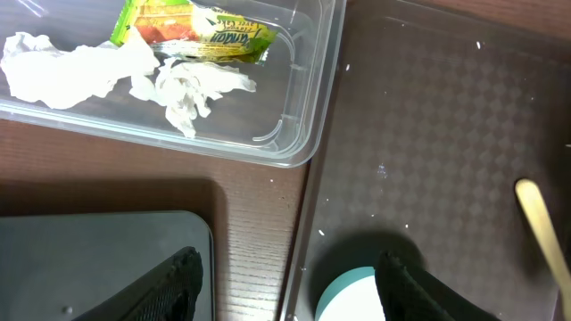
* **sideways alignment to the brown tray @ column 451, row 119:** Right: 16.2 cm
* **fingertips to the brown tray along approach axis:** 20.4 cm
